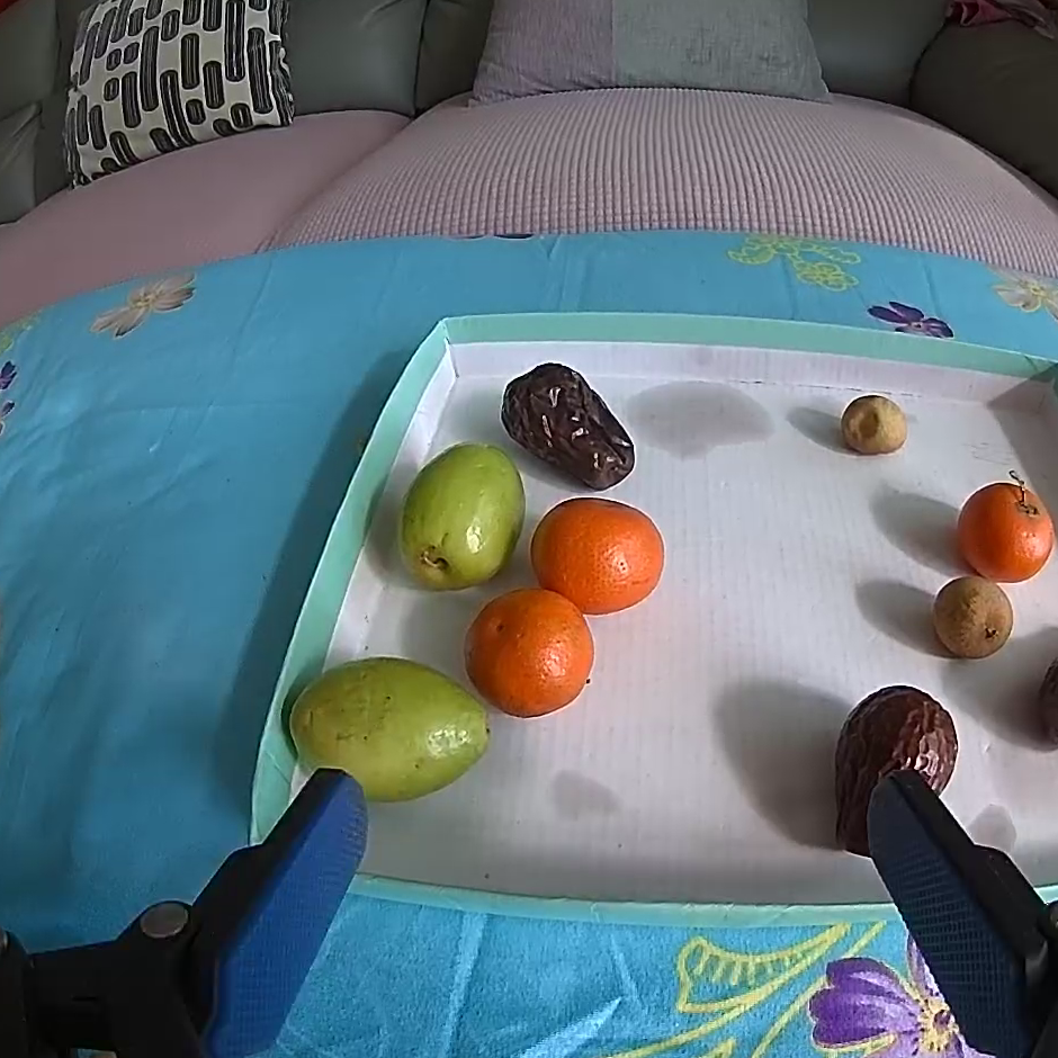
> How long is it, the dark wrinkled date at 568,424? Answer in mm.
54
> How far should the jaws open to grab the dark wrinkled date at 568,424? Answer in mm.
34
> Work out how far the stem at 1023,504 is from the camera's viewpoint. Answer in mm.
206
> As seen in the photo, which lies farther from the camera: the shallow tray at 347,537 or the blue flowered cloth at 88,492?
blue flowered cloth
